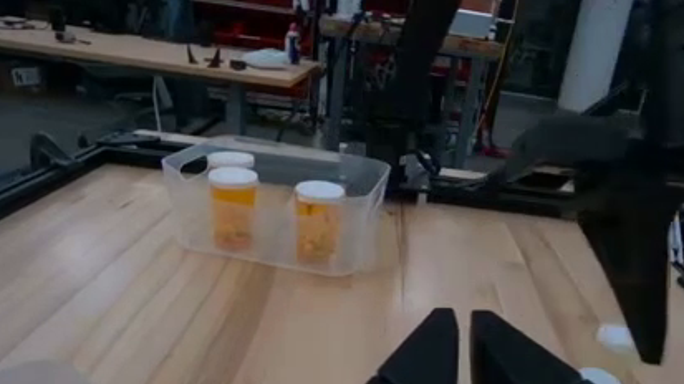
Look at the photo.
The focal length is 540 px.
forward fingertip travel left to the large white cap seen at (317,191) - 39.7 centimeters.
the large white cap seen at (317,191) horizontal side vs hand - Left.
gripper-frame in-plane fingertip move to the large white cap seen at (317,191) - Left 11.2 centimeters, then down 6.7 centimeters.
